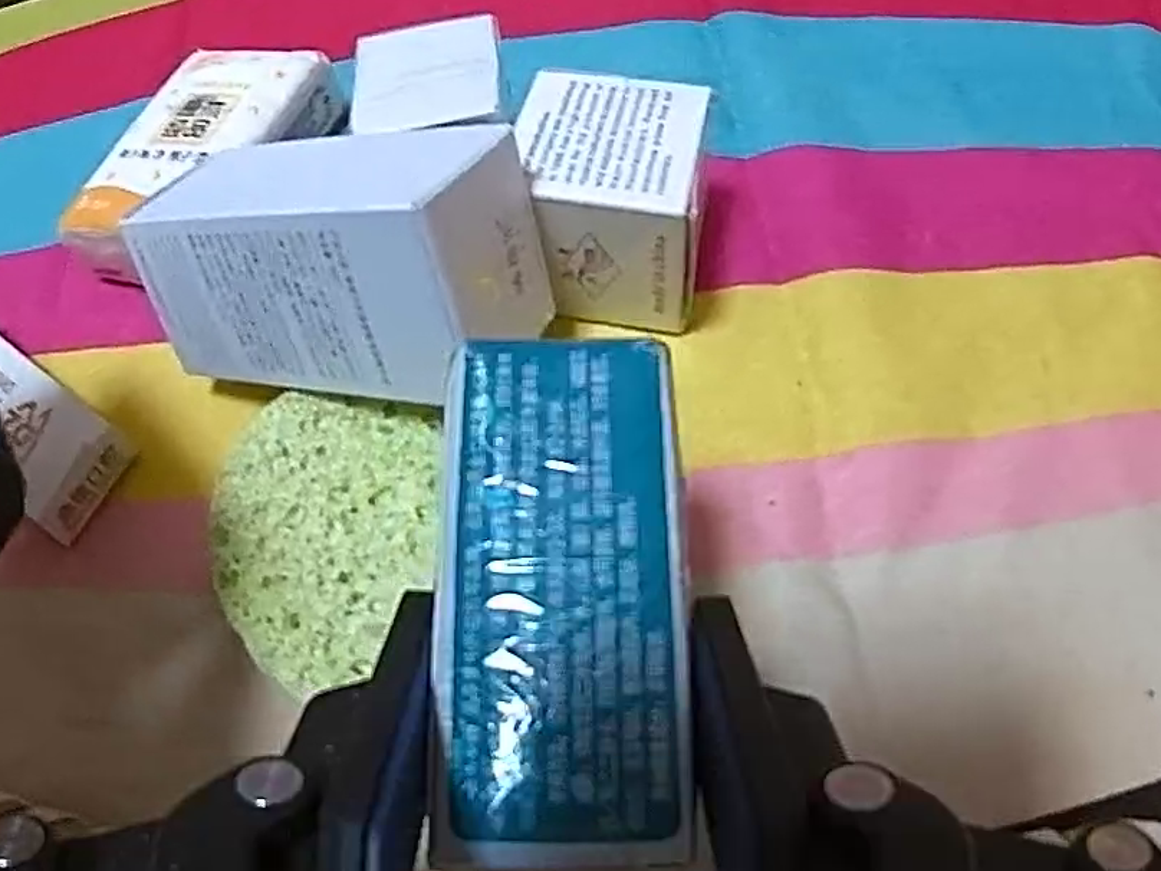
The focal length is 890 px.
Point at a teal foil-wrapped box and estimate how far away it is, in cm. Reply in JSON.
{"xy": [559, 584], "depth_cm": 10.2}
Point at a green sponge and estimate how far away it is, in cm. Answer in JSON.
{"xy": [328, 486], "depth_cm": 16.7}
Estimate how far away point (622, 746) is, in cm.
9.3
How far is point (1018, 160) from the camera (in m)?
0.217
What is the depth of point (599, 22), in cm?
26.1
